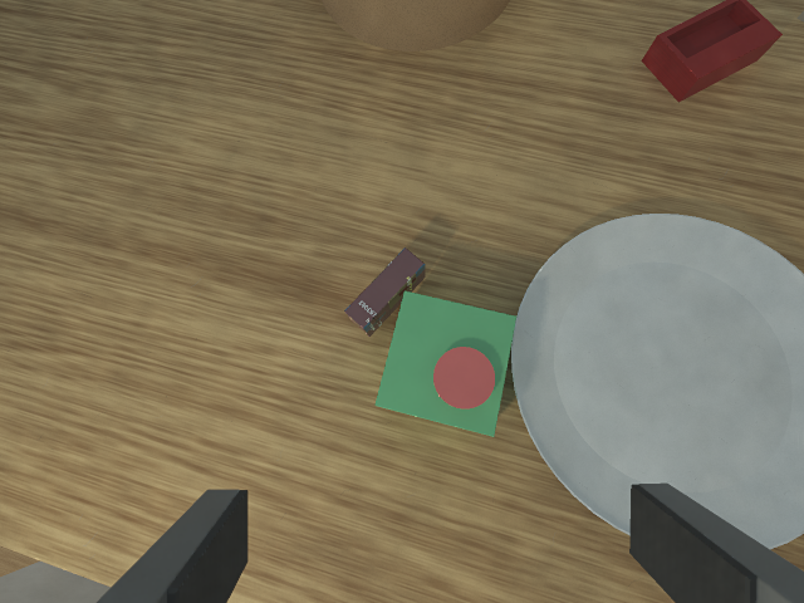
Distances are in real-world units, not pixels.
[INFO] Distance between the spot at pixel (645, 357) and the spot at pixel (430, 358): 7 in
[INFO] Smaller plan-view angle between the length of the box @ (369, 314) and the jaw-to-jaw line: 47 degrees
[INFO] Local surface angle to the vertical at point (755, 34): 90 degrees
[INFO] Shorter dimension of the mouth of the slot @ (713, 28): 1 in
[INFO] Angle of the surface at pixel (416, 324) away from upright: 90 degrees
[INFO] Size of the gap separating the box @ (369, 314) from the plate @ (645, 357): 3 in
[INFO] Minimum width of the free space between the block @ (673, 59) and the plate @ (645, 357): 5 in
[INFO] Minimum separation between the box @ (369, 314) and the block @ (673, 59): 12 in
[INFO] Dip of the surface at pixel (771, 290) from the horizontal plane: 21 degrees
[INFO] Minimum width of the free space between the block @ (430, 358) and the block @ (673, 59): 11 in
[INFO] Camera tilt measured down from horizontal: 75 degrees
